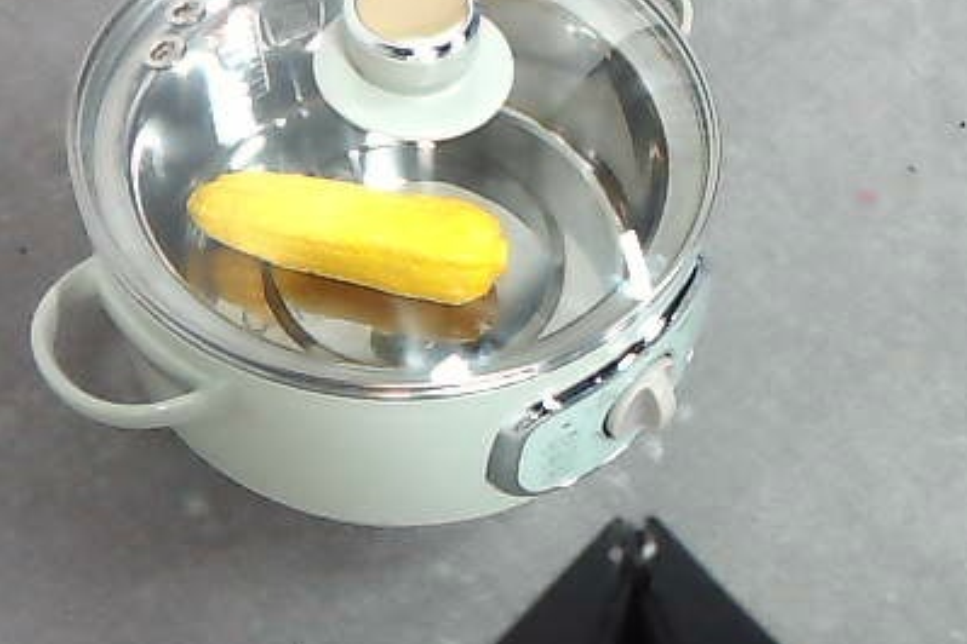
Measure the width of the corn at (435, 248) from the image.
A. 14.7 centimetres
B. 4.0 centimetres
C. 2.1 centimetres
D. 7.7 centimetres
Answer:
B
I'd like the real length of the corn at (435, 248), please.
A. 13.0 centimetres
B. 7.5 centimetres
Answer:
A
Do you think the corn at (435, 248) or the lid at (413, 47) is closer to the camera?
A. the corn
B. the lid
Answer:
B
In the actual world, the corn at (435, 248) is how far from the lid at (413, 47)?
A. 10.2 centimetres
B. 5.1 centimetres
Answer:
A
